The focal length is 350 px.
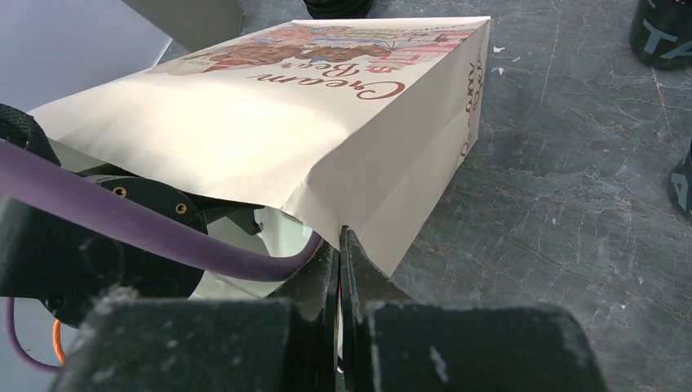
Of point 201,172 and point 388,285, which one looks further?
point 201,172

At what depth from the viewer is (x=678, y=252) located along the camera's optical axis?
0.876 feet

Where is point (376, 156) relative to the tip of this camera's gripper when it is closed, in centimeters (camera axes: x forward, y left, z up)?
(0.7, -1.6, 3.5)

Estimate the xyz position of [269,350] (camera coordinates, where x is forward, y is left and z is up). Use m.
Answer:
(0.031, 0.007, -0.014)

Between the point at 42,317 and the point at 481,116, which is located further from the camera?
the point at 42,317

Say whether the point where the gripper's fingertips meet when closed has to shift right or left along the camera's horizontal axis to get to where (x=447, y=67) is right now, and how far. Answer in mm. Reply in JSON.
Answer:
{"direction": "right", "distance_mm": 63}

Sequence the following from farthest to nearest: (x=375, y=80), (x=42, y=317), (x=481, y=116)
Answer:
1. (x=42, y=317)
2. (x=481, y=116)
3. (x=375, y=80)

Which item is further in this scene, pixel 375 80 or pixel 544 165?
pixel 544 165

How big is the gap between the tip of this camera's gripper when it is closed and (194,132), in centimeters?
8.1

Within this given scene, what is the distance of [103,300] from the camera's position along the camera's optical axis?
4.79 inches

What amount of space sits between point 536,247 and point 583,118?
0.406 ft

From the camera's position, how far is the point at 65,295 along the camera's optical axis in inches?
4.50

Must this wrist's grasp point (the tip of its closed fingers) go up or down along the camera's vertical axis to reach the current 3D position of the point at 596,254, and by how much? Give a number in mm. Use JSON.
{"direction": "down", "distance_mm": 30}

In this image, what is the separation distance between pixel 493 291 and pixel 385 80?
0.225 meters

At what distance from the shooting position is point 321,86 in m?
0.179

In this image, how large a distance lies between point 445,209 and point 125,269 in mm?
284

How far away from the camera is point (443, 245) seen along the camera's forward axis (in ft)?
1.114

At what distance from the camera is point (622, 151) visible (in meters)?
0.297

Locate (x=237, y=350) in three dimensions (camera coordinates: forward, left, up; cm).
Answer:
(3.1, 0.9, -1.4)

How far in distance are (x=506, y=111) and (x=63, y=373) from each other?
0.376 meters

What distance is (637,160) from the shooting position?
0.291 m

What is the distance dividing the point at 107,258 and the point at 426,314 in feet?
0.414

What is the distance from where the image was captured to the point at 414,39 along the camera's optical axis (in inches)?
9.53

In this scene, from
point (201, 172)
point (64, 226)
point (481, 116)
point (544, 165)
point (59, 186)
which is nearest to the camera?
point (59, 186)

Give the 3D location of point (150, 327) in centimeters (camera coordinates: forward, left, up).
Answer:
(3.2, 1.8, -1.2)

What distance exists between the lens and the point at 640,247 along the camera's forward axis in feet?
0.908

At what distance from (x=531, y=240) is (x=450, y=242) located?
0.069 m
